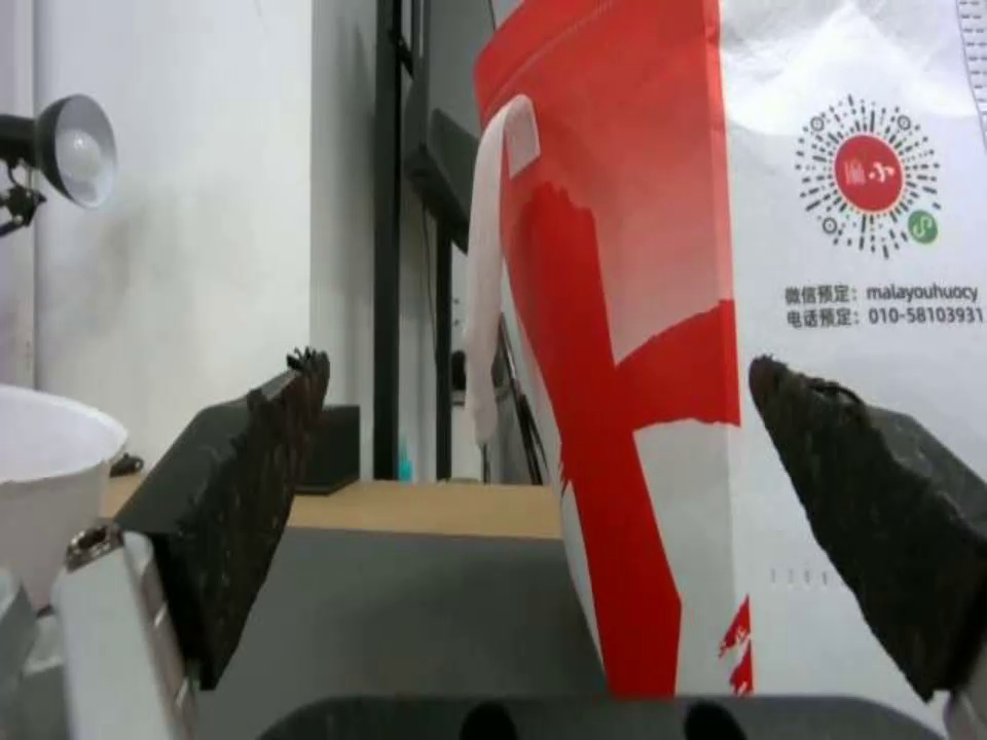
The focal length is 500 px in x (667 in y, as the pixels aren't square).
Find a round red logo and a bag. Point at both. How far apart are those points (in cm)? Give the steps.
Round red logo: at (869, 168), depth ≈ 17.4 cm
Bag: at (728, 181), depth ≈ 18.0 cm
Difference across the image ≈ 4.7 cm
Depth difference = 18.0 - 17.4 = 0.6 cm
Straight-line distance = √(difference across the image² + depth difference²) = √(4.7² + 0.6²) = 4.7 cm
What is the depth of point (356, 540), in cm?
54.3
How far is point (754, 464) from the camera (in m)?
0.170
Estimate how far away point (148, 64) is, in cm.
91.9
